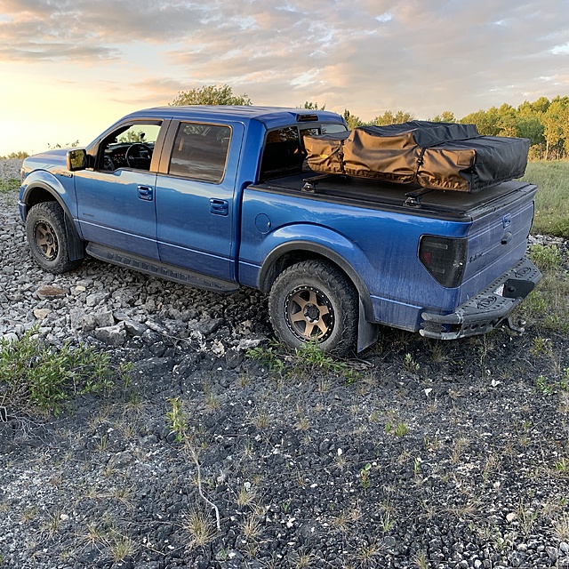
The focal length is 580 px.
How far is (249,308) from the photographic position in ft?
20.2

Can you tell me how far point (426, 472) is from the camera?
3674 mm

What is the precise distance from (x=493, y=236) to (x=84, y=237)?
14.7 ft

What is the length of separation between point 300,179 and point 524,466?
9.91 feet

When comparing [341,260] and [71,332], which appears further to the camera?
[71,332]

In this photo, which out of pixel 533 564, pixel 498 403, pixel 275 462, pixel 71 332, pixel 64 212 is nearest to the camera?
pixel 533 564

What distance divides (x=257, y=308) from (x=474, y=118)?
176 feet

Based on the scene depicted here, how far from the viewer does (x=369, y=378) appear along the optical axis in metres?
4.81

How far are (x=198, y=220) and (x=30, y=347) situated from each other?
181cm

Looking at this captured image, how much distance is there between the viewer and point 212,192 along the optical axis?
523 cm

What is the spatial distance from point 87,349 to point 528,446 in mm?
3490

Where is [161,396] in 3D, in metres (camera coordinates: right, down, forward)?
(-0.98, 0.89, 4.61)

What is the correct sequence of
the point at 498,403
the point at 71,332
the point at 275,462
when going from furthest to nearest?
the point at 71,332
the point at 498,403
the point at 275,462

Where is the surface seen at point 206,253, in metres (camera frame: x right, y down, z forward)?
(-0.73, -0.29, 5.45)

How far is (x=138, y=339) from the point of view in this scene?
544 cm

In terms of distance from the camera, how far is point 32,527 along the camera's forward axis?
329cm

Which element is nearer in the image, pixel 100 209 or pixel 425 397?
pixel 425 397

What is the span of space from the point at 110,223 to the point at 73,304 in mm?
979

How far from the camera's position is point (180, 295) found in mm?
6496

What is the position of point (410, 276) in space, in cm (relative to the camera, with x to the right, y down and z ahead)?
(93, -6, 430)

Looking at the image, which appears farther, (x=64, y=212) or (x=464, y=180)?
(x=64, y=212)

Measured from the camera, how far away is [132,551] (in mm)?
3086

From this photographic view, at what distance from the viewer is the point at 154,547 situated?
312 cm
